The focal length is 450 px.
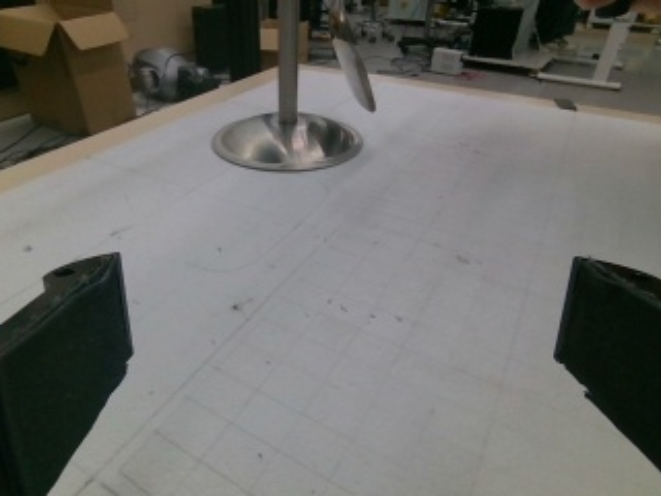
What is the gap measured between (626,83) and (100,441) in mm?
3673

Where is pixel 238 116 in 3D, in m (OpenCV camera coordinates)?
(-0.112, -0.160, 0.540)

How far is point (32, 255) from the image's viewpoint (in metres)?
0.284

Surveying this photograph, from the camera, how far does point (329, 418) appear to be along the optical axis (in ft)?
0.649

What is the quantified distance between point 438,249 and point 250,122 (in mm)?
270

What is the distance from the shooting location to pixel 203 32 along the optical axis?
2.657m

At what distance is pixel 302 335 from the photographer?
9.41 inches

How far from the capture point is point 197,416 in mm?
193

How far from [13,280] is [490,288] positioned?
29.4 centimetres

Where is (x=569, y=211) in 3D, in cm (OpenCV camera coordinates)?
(19.1, -2.9, 37.4)

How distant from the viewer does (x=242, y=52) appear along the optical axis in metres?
1.612

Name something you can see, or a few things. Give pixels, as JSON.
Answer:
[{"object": "ladle bowl", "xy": [354, 65]}]

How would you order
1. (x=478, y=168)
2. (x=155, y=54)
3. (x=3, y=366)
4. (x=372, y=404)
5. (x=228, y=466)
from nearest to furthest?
(x=3, y=366), (x=228, y=466), (x=372, y=404), (x=478, y=168), (x=155, y=54)

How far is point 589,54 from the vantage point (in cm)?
332.0

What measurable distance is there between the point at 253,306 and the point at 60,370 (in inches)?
7.31

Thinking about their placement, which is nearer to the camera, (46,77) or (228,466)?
(228,466)

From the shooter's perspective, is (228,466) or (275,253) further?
(275,253)

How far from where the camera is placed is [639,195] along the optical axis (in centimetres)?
40.8
